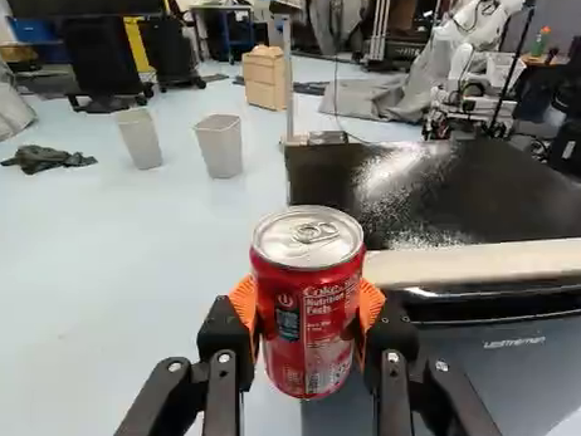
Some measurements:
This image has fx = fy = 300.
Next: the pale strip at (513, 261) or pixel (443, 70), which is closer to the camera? the pale strip at (513, 261)
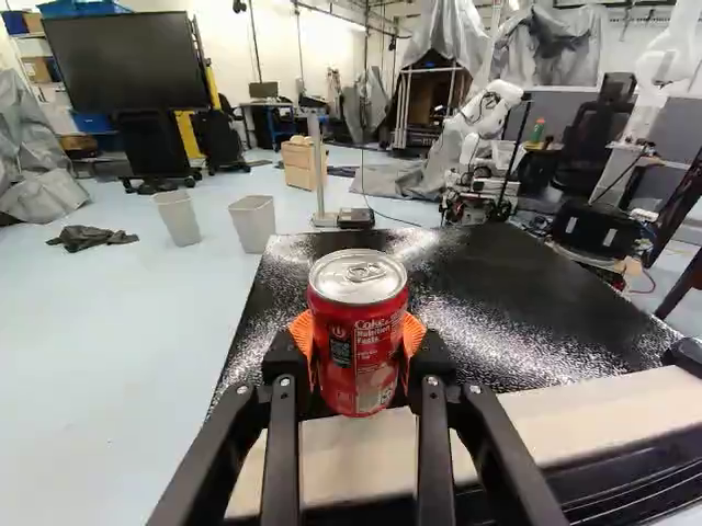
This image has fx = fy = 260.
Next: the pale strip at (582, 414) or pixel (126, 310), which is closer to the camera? the pale strip at (582, 414)
